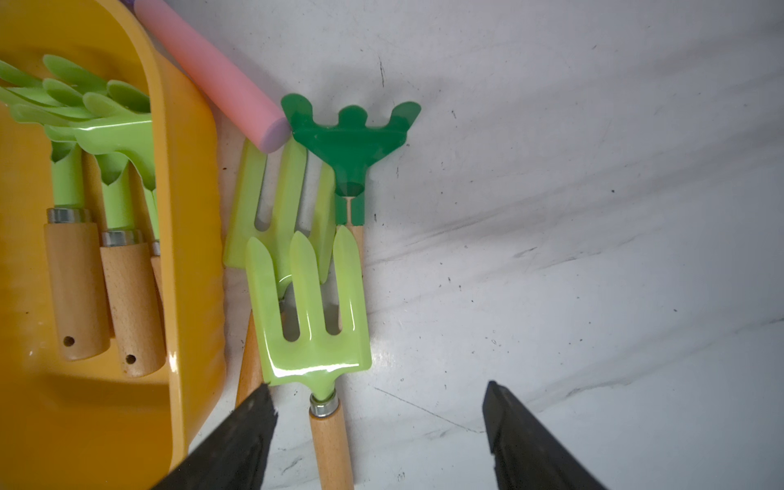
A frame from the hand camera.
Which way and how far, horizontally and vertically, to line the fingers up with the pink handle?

Shift 3.3 inches to the left and 3.5 inches up.

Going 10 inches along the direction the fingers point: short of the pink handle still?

No

